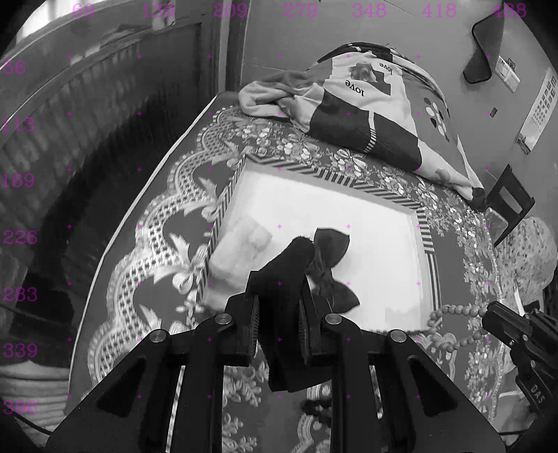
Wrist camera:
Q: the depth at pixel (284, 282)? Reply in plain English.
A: Pixel (284, 282) sits about 101 millimetres away.
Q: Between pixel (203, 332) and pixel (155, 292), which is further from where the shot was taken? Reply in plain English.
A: It's pixel (155, 292).
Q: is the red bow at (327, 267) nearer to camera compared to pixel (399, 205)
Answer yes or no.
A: yes
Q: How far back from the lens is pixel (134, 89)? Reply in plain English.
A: I'd estimate 285 millimetres.
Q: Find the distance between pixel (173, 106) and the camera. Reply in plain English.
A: Roughly 449 millimetres.
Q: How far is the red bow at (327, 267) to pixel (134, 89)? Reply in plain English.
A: Straight line: 466 millimetres.
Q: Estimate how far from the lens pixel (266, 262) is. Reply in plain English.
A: Roughly 267 millimetres.
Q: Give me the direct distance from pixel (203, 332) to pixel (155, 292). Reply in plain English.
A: Looks like 200 millimetres.
